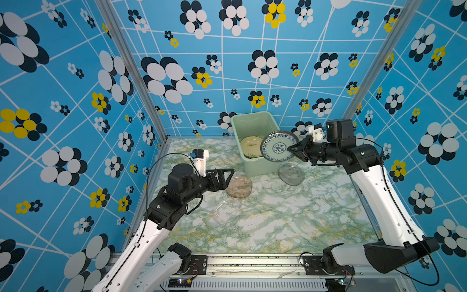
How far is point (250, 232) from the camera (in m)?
0.841
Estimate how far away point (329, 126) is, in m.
0.522
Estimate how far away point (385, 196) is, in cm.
41.6
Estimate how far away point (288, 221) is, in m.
0.875
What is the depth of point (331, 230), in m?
0.842
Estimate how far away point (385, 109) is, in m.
0.846
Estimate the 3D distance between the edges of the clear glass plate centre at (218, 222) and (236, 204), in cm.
12.4
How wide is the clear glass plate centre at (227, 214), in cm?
12.4
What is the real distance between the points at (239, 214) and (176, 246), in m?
0.322
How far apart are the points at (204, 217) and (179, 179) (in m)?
0.489
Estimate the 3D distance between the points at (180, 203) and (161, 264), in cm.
25.1
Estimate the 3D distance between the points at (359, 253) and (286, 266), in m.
0.342
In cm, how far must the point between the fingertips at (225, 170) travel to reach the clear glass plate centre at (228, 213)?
32.8
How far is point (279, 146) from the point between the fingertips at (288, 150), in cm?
3.6
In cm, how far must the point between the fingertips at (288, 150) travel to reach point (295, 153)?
5.9
